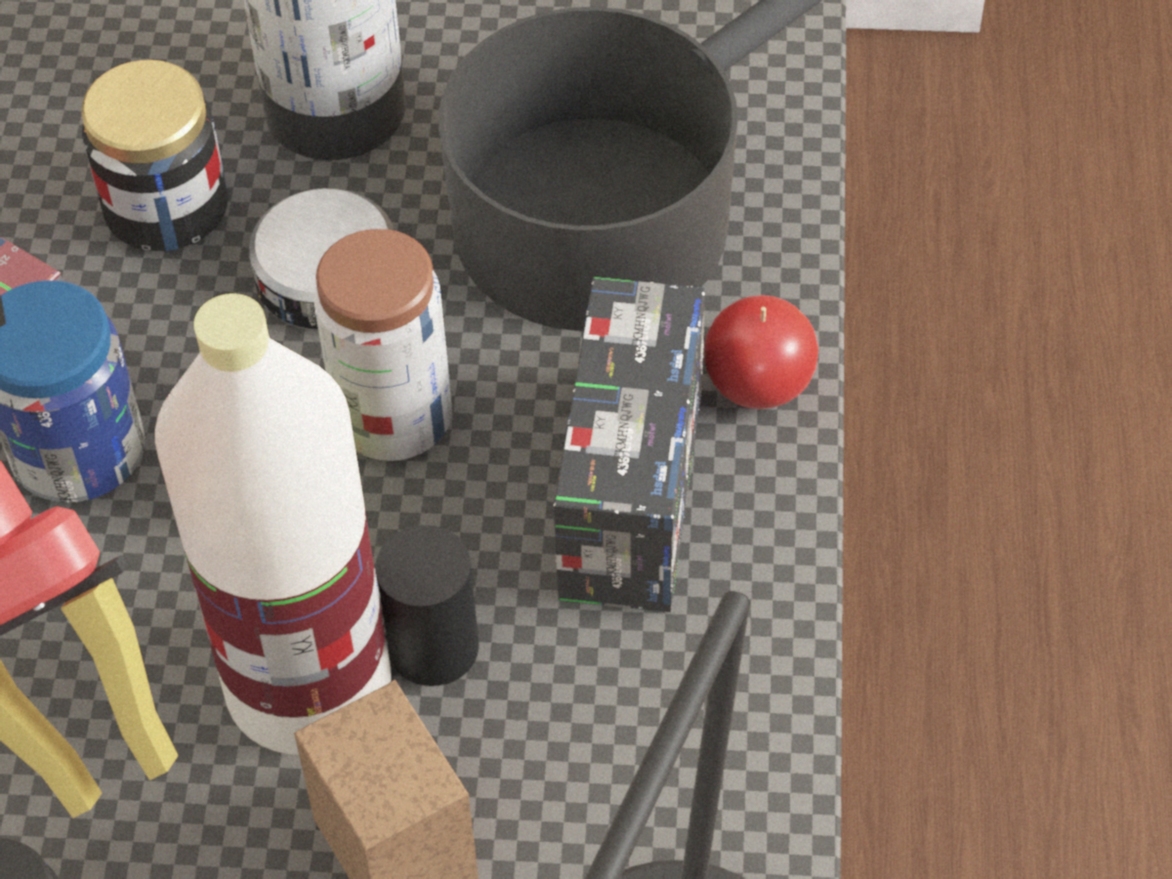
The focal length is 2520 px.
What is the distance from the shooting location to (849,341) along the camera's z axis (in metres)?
2.48

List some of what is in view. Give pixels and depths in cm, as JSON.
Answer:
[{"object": "jar", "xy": [65, 394], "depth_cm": 132.1}, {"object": "box", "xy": [386, 792], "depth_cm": 118.8}]

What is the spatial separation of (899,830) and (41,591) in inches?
49.51

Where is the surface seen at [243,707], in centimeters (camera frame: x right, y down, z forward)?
(-17.4, 13.7, 128.3)

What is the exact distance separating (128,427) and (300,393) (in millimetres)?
295

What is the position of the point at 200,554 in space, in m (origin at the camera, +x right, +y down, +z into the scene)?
(-0.178, 0.053, 1.166)

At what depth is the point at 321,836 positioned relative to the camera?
4.197ft

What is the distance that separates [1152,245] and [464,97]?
4.094 ft

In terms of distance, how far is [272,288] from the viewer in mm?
1443

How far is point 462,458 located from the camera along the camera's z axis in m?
1.41

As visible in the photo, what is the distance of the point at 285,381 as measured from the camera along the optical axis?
1.10m

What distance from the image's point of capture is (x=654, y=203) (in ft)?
4.95

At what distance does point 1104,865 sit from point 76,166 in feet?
3.63

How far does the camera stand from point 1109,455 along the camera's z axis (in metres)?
2.40

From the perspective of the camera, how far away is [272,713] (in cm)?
127.2

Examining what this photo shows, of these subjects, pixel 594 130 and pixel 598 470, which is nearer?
pixel 598 470

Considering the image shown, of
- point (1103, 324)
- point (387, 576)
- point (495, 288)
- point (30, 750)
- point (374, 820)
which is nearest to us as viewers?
point (30, 750)
